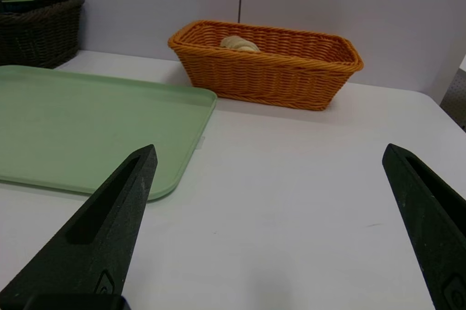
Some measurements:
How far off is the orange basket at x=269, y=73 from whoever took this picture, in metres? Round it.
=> 0.44 metres
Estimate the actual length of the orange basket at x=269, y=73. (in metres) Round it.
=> 0.26 metres
